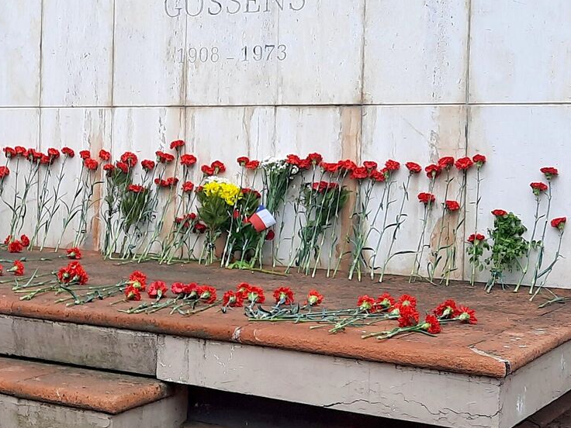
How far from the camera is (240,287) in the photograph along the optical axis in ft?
15.9

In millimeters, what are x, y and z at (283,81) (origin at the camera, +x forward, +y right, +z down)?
(6414, -12, -728)

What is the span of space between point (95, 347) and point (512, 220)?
2236mm

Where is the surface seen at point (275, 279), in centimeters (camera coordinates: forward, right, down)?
(585, -6, 33)

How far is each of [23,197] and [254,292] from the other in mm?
2951

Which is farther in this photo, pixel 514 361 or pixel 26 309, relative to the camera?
pixel 26 309

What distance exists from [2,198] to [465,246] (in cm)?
305

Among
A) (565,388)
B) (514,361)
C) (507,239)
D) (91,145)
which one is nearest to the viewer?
(514,361)

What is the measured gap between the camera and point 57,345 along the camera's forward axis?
4663 millimetres

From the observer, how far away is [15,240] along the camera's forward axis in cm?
720

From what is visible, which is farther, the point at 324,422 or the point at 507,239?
the point at 507,239

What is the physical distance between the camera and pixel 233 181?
21.6 feet

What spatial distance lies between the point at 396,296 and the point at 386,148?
3.81 ft

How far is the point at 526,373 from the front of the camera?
4.09m

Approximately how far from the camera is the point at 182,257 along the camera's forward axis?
667cm

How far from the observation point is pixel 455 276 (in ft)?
19.7

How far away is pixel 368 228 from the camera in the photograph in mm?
6188

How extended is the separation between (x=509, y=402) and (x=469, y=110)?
91.6 inches

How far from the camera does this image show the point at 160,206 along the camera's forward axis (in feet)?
22.2

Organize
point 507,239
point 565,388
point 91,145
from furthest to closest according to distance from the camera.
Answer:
point 91,145 → point 507,239 → point 565,388

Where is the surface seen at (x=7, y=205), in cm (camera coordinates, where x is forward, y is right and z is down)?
(733, -179, -5)

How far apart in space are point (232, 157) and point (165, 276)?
1070 millimetres
